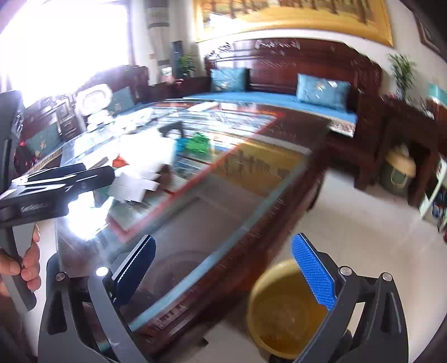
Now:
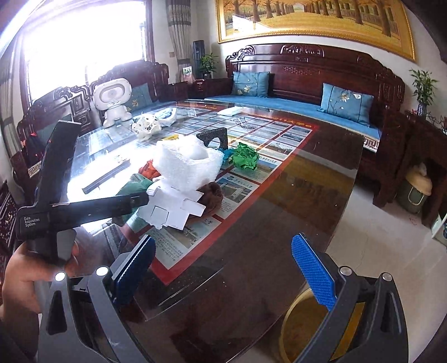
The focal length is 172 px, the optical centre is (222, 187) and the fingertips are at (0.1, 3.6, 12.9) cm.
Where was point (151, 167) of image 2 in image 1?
[120, 158]
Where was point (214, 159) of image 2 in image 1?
[168, 146]
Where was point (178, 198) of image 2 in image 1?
[137, 178]
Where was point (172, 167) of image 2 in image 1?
[132, 154]
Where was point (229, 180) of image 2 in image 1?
[184, 164]
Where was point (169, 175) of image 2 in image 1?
[132, 162]
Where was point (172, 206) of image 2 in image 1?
[132, 184]
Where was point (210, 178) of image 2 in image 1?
[166, 162]
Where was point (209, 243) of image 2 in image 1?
[159, 212]
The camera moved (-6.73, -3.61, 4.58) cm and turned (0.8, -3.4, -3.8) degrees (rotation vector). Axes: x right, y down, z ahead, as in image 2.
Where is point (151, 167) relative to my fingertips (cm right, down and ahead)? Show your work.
Same point in image 1: (120, 158)
Lens distortion: too large to triangulate
Depth ~ 29.3 cm
Right of the camera ~ -12.9 cm
Down from the camera ~ -3.6 cm
From the fingertips = (right, down, depth) - fingertips = (-12.9, -3.6, 29.3) - (0.1, 3.6, 12.9) = (-13.0, -7.2, 16.4) cm
Between the fingers? no
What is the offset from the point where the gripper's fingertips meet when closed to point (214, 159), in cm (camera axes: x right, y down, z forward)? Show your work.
Same point in image 1: (168, 146)
Lens distortion: too large to triangulate
Depth ~ 26.7 cm
Right of the camera = (x - centre x) * depth / focal length = (214 - 222) * 26.7 / 172 = -1.2 cm
Down from the camera = (y - centre y) * depth / focal length = (159 - 187) * 26.7 / 172 = -4.3 cm
From the fingertips = (right, down, depth) - fingertips = (-1.2, -4.3, 26.7) - (0.1, 3.6, 12.9) = (-1.3, -7.9, 13.8) cm
Between the fingers? no
